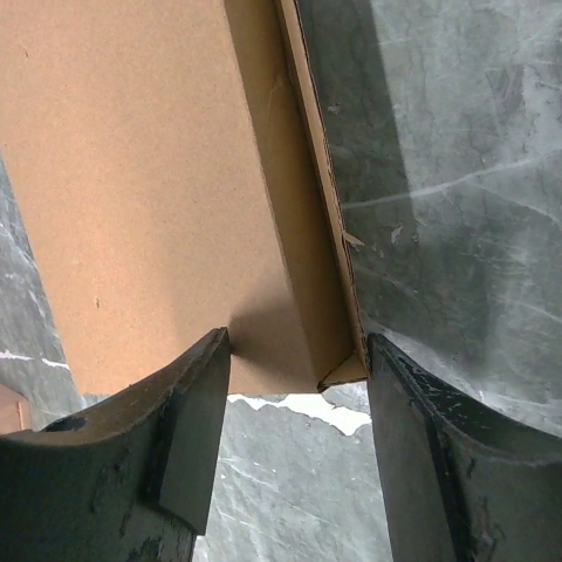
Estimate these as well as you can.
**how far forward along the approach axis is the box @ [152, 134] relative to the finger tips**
approximately 4.8 centimeters

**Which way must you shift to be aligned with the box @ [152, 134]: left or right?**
left

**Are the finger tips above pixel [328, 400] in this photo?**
yes

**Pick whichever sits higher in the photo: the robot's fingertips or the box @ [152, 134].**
the box @ [152, 134]

